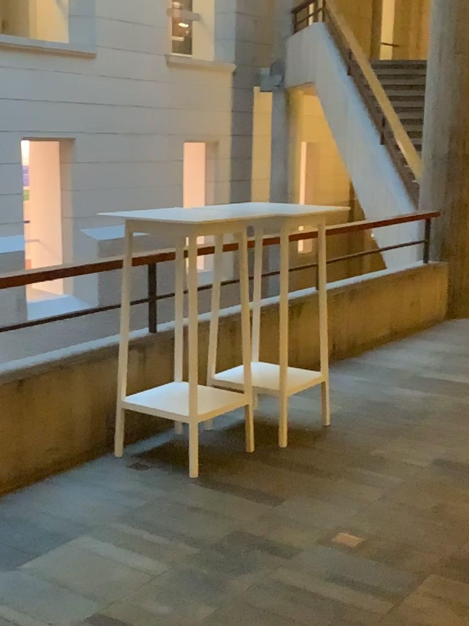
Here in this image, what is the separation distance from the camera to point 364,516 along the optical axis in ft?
12.6

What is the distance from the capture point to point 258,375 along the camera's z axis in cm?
488

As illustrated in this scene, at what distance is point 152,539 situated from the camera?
11.8 feet

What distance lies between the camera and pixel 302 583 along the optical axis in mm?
3262

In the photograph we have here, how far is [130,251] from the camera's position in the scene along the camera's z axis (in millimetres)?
4423

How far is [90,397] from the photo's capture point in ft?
14.8

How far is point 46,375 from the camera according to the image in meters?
4.29

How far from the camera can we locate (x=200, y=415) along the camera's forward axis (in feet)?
14.8
